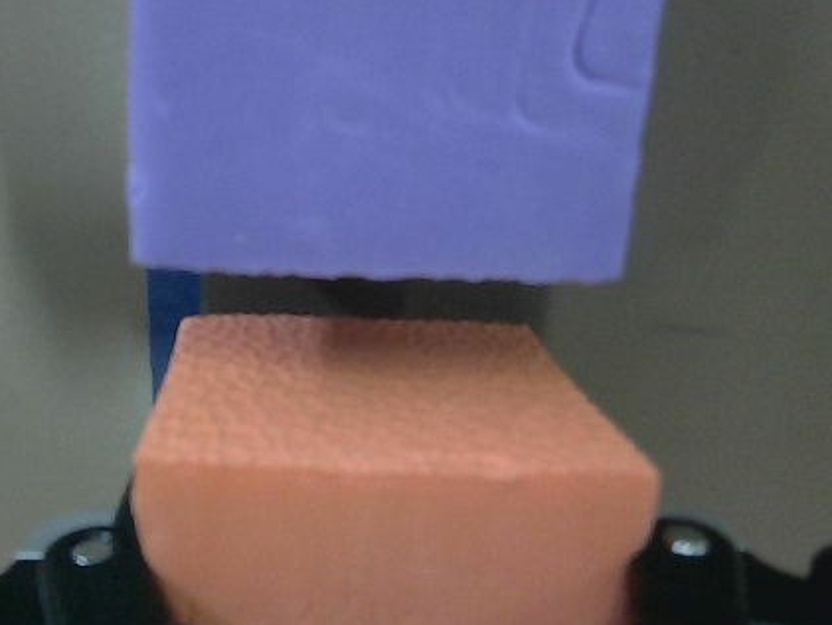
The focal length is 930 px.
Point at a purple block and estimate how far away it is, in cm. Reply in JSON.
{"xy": [408, 20], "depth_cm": 10.2}
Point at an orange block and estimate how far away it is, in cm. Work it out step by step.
Location: (386, 455)
Endpoints: (135, 512), (655, 512)
Size in pixels = 655 - 135 = 520 px
True size ≈ 5.9 cm
Depth = focal length × true size / size in pixels = 930 × 5.9 / 520 = 10.6 cm
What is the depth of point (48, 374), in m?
0.179
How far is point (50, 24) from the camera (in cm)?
16.4
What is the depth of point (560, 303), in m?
0.173
